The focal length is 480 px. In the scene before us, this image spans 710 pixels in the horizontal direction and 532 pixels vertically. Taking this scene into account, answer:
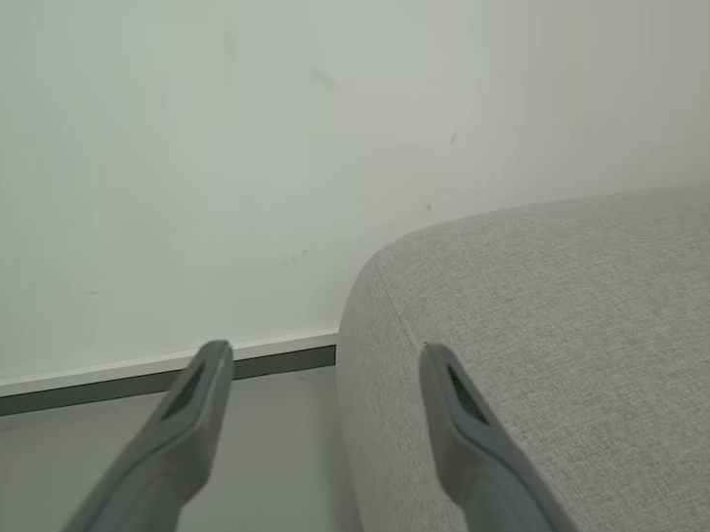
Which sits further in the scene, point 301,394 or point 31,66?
point 301,394

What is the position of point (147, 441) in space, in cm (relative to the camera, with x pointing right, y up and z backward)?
(-3.5, -2.9, -7.5)

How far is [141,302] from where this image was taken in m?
0.656

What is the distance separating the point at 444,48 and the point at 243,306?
42.0cm

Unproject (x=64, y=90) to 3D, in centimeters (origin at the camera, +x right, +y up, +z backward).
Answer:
(-31.7, 19.2, -52.6)

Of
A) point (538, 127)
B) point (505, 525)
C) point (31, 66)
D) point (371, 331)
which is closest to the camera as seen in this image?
point (505, 525)

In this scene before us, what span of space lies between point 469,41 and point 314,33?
17.8 centimetres

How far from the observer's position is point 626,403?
0.223m

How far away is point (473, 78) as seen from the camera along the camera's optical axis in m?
0.607

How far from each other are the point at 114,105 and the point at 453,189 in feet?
1.401

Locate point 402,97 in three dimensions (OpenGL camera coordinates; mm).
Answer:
(55, 199, -602)

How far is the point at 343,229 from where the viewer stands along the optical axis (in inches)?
26.26

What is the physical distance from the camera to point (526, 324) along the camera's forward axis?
285 millimetres

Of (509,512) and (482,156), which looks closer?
(509,512)

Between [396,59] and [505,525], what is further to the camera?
[396,59]

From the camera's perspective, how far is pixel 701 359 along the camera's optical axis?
0.234 meters

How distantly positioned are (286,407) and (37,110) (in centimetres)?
48.2

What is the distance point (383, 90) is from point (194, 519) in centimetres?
55.7

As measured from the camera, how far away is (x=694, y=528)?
0.170 meters

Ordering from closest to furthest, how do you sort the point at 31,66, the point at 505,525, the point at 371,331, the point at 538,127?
the point at 505,525 → the point at 371,331 → the point at 31,66 → the point at 538,127

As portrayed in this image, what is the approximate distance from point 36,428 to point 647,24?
3.208ft

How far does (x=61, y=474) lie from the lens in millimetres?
583

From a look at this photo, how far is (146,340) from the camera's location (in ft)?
2.247
